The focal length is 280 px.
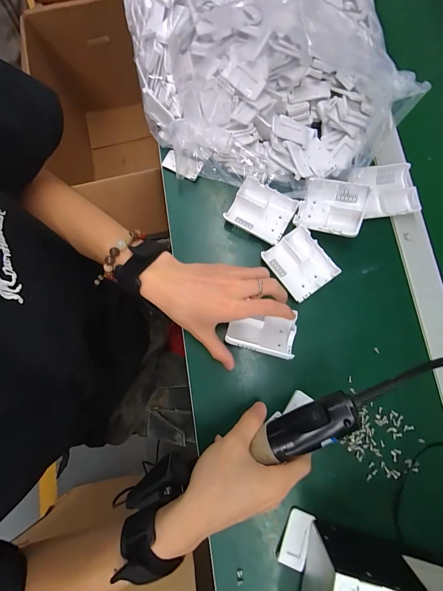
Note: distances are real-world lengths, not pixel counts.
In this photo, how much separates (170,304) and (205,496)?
0.568 feet

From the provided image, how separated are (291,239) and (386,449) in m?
0.275

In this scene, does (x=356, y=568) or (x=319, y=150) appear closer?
(x=356, y=568)

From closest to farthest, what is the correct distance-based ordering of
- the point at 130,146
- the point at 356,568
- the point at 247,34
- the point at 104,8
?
the point at 356,568
the point at 247,34
the point at 104,8
the point at 130,146

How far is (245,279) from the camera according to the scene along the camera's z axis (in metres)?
0.311

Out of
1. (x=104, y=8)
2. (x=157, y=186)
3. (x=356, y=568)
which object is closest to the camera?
(x=356, y=568)

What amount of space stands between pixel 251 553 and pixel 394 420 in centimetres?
22.1

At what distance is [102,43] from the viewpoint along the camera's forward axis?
1022 millimetres

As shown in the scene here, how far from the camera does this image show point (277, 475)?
0.259m

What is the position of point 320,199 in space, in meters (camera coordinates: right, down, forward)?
(0.132, -0.129, 0.382)

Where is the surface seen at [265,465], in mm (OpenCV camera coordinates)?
(41, 160, 269)

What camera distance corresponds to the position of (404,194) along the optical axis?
0.375 m

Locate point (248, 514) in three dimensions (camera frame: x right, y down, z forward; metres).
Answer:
(0.023, 0.190, 0.247)

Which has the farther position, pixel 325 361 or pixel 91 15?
pixel 91 15

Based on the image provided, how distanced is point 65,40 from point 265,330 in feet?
4.247

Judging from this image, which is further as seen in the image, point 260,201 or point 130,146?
point 130,146

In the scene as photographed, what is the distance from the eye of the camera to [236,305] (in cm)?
29.1

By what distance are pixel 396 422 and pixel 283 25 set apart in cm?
49.8

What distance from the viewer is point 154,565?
0.746 feet

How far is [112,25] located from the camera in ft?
3.252

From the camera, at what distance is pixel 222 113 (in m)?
0.372

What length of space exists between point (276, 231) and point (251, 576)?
0.402 m

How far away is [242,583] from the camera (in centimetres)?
31.0
